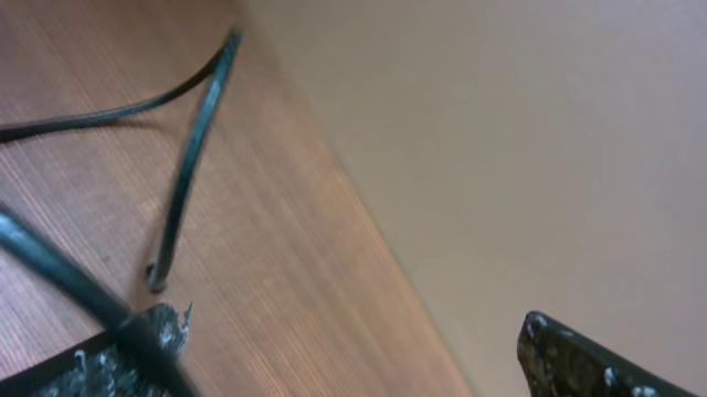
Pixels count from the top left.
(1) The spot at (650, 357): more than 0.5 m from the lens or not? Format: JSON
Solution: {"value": false}
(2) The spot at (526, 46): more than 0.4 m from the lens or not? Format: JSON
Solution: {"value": false}
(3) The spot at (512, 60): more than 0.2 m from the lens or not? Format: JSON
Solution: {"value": true}
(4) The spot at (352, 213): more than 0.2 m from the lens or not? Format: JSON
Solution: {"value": true}
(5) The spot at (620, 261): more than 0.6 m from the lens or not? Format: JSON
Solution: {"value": false}
